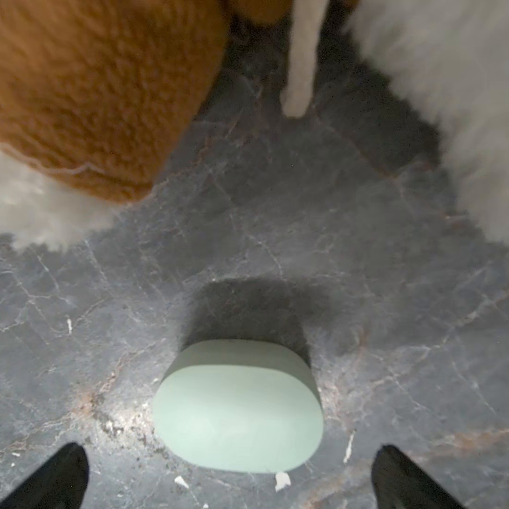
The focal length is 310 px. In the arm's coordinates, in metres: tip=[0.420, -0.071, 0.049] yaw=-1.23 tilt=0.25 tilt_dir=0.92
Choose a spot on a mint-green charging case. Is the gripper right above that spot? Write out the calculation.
Mint-green charging case: at (237, 410)
Spot straight below the gripper: (235, 425)
Error right in the picture ≈ 0.000 m
Error up in the picture ≈ 0.006 m
Picture right, in the arm's axes = (cos(yaw), sin(yaw)) = (cos(-1.23), sin(-1.23)) = (0.334, -0.942)
Picture up, in the arm's axes = (-sin(yaw), cos(yaw)) = (0.942, 0.334)
Move = error right × picture right + error up × picture up = 0.000 × (0.334, -0.942) + 0.006 × (0.942, 0.334) = (0.006, 0.002) m
Target = tip + move = (0.420, -0.071) + (0.006, 0.002) = (0.426, -0.069) m
Length of the move = √(0.006² + 0.002²) = 0.006 m
Lined up (within 0.02 m)? 0.006 < 0.02, so yes
